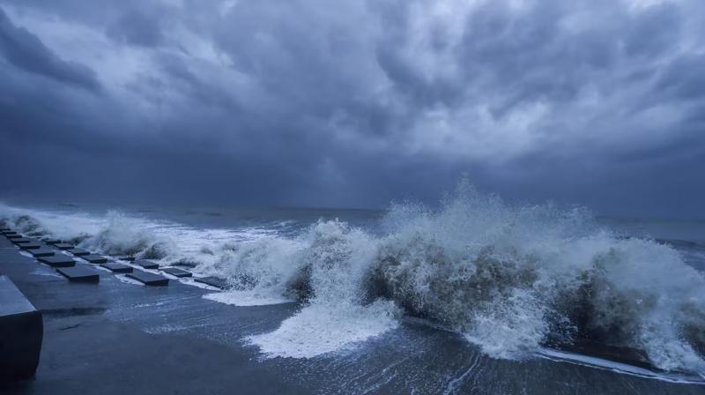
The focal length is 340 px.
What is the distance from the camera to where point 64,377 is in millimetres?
3213

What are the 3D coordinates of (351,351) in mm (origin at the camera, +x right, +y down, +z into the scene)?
(-17, 1938, 4258)

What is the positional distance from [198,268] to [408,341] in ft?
24.4

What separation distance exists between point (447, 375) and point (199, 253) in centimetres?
1073

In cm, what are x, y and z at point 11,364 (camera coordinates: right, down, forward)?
(-297, 145, 294)

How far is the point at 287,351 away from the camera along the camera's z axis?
418 centimetres

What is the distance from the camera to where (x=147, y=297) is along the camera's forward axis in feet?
21.1

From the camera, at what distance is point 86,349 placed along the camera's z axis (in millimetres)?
3893

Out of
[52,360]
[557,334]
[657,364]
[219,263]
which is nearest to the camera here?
[52,360]

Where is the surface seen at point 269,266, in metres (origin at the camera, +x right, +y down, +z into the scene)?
(-2.04, 1.70, 8.28)

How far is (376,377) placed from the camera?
3.59m

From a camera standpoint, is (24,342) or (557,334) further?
(557,334)

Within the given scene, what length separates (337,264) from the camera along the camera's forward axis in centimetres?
763

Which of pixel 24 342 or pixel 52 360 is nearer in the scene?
pixel 24 342

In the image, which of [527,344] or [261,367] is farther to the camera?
[527,344]

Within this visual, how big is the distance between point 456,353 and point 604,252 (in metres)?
3.37

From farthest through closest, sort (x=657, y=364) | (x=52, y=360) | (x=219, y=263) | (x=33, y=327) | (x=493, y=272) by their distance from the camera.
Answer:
(x=219, y=263), (x=493, y=272), (x=657, y=364), (x=52, y=360), (x=33, y=327)

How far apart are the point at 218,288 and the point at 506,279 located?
599cm

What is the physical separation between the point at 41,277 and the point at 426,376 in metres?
8.60

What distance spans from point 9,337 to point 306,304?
4.22 metres

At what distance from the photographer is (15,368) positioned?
2.98 m

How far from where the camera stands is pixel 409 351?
434cm

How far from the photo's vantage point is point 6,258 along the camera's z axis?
379 inches
